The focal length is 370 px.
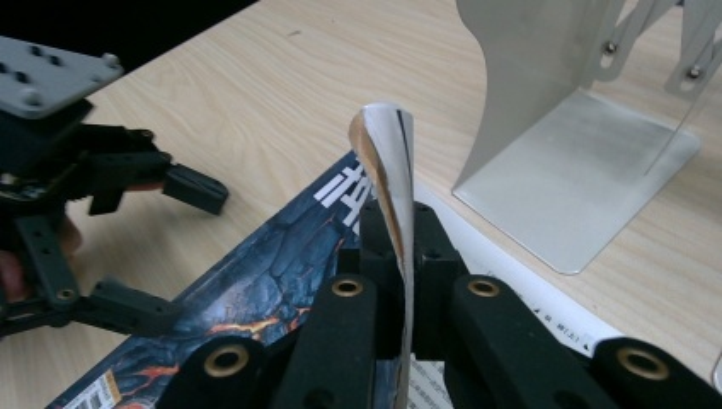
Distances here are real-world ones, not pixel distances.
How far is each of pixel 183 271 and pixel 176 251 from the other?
1.9cm

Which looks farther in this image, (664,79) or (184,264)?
(664,79)

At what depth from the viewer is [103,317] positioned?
0.165 m

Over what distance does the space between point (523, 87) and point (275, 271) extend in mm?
186

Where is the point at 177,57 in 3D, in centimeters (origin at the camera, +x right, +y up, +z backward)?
(-20.4, 16.4, -41.1)

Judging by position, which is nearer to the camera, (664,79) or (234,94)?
(664,79)

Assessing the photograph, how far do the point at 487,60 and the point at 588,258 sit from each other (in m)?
0.119

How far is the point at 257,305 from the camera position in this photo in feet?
0.688

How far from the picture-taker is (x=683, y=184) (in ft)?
0.711

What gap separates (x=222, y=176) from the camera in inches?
11.25

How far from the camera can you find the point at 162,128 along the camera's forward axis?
0.336 meters

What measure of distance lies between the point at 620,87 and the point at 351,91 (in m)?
0.207

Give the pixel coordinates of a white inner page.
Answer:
(540, 302)

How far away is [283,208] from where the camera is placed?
25.2cm

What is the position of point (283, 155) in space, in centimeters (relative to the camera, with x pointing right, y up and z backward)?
(-6.0, 3.7, -28.8)

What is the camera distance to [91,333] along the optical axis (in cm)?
22.2

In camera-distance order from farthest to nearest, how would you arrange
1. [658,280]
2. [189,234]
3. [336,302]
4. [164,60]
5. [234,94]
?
[164,60]
[234,94]
[189,234]
[658,280]
[336,302]

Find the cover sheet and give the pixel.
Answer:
(387, 145)

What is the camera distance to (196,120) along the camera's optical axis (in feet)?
1.096
